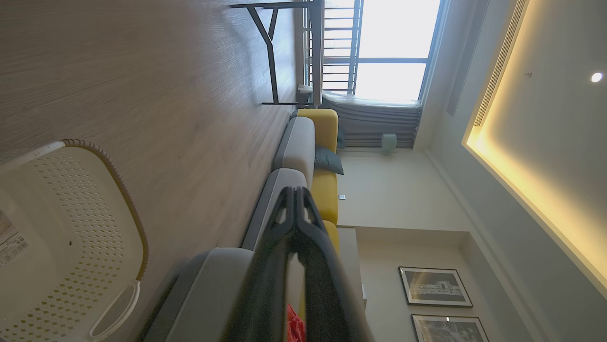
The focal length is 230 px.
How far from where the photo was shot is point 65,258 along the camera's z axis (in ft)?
1.393

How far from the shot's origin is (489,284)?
2.216m

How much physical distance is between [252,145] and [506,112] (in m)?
2.692

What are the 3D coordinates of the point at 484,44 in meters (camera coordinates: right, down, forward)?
(2.299, -1.486, 2.798)

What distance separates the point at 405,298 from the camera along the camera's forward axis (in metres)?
2.306

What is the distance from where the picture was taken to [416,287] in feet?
7.839

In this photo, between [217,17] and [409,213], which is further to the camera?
[409,213]

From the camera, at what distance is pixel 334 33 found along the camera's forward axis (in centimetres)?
358.6

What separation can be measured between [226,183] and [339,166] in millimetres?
2011

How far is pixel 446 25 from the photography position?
307.8 cm

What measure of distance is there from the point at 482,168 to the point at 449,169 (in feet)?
2.345

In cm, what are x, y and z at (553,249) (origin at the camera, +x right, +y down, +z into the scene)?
(201.2, 68.8, 172.4)

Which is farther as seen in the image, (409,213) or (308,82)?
(308,82)

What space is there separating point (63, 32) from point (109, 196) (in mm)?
342

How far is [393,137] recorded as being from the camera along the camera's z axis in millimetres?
4010

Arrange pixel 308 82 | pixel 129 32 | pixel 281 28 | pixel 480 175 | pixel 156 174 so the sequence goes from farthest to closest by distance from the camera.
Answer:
pixel 308 82
pixel 480 175
pixel 281 28
pixel 156 174
pixel 129 32

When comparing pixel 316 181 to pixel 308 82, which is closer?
pixel 316 181

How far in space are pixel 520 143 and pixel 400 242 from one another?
1603 millimetres

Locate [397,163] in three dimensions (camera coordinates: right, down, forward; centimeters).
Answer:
(158.8, 0.6, 381.0)

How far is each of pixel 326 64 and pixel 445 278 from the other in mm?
3400

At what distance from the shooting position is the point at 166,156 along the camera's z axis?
73.7 centimetres

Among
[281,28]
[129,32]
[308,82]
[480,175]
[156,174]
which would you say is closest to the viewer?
[129,32]

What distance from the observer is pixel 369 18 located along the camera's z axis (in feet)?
11.195
